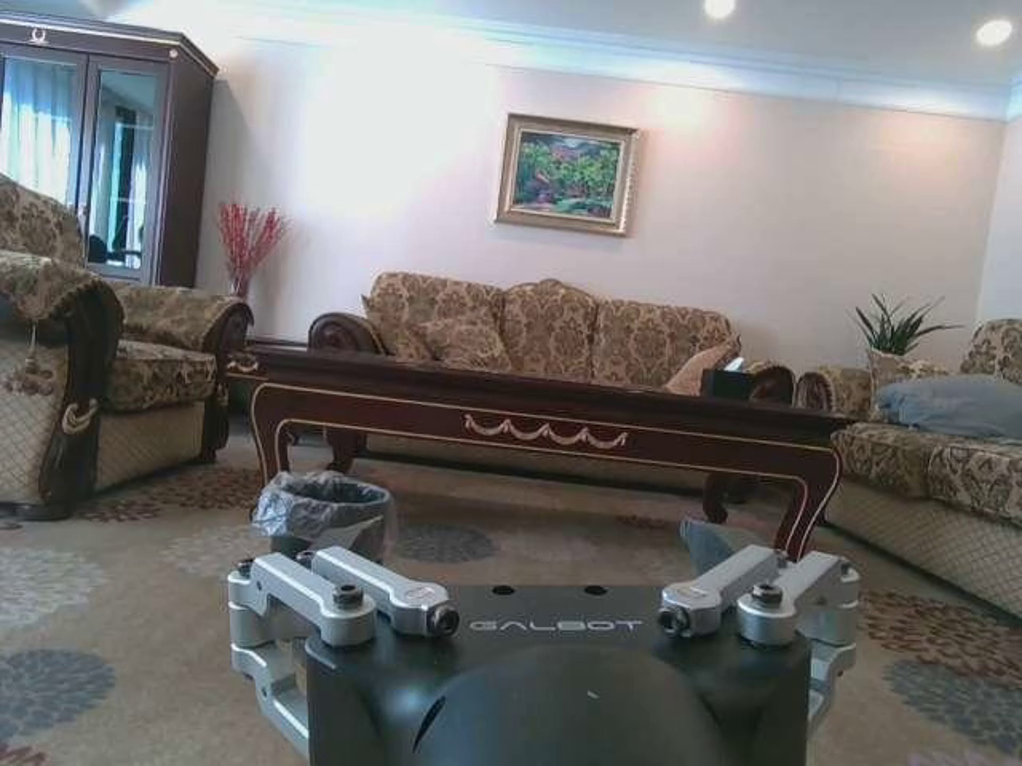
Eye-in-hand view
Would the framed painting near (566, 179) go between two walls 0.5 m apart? No
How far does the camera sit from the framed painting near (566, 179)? 375.8 cm
